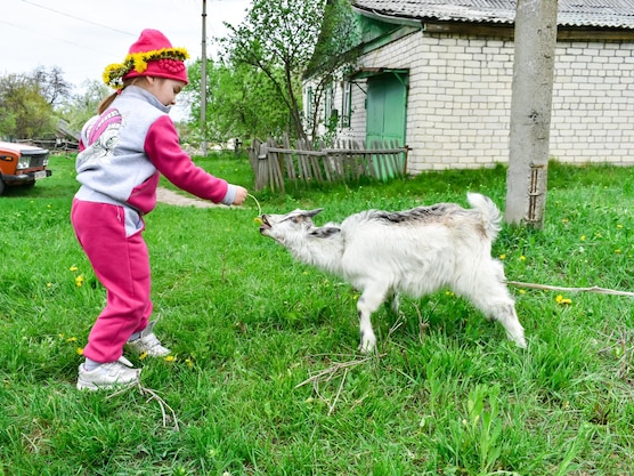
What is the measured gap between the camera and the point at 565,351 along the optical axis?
2.90 m

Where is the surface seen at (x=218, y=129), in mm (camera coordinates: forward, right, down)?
(21871, -4051, -4448)

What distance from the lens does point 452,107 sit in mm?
11300

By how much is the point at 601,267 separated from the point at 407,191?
5389 millimetres

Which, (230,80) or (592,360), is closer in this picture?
(592,360)

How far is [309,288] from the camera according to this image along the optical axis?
428 cm

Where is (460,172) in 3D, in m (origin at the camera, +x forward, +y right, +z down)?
(11.07, 2.95, -1.34)

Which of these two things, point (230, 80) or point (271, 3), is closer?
point (271, 3)

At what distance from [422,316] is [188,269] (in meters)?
2.47

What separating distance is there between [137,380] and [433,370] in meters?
1.55

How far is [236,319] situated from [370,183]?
24.9 ft

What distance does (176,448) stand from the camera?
2.37 meters

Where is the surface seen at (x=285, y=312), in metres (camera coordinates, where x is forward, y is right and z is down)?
(3.75, -0.22, 0.52)

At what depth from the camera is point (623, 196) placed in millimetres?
7161

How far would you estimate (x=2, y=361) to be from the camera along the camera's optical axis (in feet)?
10.1

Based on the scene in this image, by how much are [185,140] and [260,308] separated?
2015 cm

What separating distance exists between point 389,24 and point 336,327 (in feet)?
36.6

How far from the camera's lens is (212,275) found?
15.6ft

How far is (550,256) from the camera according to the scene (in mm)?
4656

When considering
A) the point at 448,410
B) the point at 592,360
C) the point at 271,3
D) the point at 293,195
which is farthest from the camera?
the point at 271,3

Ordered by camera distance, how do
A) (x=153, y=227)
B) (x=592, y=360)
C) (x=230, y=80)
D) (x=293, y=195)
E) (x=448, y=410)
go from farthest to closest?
(x=230, y=80) > (x=293, y=195) > (x=153, y=227) > (x=592, y=360) > (x=448, y=410)

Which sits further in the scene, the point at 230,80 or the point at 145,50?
the point at 230,80

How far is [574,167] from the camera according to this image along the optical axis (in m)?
11.3
